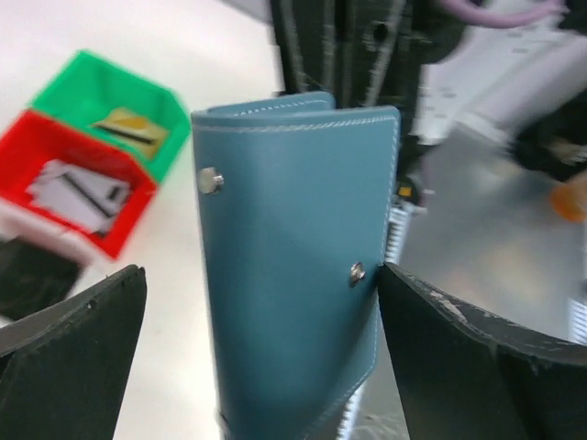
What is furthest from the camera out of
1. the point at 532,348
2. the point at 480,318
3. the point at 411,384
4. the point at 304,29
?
the point at 304,29

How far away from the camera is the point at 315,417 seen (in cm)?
12.5

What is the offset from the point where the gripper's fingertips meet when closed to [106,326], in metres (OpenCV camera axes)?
(-0.040, 0.011, -0.042)

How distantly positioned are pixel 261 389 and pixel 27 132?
1.640 feet

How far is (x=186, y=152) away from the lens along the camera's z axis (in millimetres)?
602

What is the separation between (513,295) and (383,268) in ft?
2.164

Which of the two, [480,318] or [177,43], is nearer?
[480,318]

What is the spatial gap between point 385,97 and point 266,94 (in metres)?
0.550

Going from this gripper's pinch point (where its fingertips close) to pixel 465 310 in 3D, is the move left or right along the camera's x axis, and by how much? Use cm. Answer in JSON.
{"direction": "right", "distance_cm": 5.5}

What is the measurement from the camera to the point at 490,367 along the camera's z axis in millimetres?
77

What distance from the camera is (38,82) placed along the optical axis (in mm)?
568

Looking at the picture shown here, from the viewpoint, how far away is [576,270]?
77.2cm

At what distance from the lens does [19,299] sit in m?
0.420

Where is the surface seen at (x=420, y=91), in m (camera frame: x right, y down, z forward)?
(0.062, -0.063, 0.199)

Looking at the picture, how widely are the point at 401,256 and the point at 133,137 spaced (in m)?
0.455

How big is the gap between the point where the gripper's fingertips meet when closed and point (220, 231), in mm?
55

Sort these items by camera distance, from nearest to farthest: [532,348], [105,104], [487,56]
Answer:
1. [532,348]
2. [487,56]
3. [105,104]

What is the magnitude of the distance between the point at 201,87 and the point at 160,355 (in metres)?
0.437

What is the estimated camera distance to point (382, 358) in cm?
56.4

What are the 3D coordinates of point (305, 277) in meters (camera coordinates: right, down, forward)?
(0.003, 0.015, 0.106)

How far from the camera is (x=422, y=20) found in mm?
193

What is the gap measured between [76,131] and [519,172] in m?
0.820

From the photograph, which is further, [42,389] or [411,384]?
[411,384]

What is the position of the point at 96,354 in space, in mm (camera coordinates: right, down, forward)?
(-52, 36, 101)

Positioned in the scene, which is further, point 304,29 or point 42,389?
point 304,29

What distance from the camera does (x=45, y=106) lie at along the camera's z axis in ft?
1.571

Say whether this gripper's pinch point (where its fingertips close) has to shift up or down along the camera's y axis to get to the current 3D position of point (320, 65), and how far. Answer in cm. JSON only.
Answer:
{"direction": "up", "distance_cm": 8.1}
